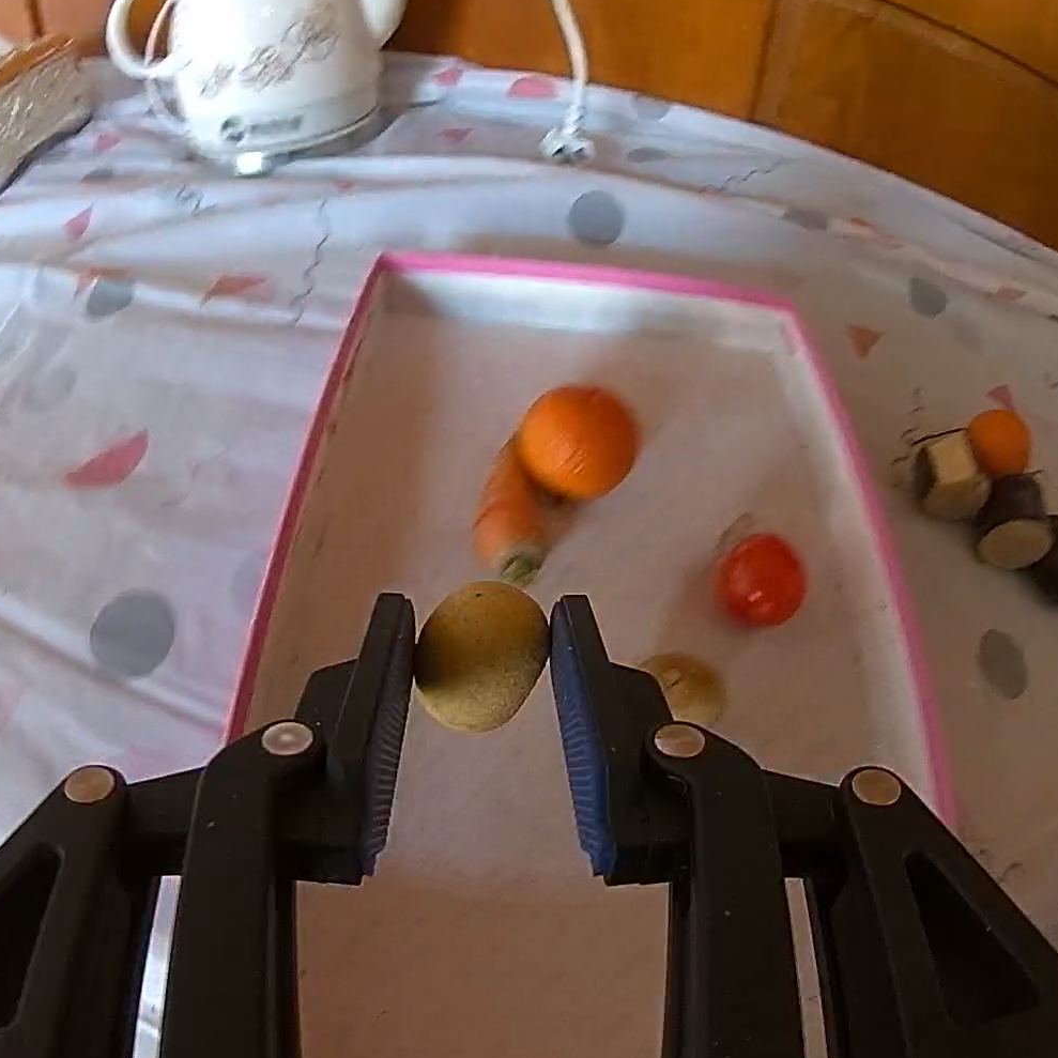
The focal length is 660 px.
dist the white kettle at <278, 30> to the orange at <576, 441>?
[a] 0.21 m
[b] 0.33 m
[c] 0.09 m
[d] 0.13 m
[b] 0.33 m

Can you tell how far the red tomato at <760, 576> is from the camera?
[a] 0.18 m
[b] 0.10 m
[a] 0.18 m

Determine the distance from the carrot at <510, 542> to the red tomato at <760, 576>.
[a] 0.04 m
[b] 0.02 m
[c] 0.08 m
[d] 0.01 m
[c] 0.08 m

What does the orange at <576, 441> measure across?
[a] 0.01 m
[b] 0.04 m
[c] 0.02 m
[b] 0.04 m

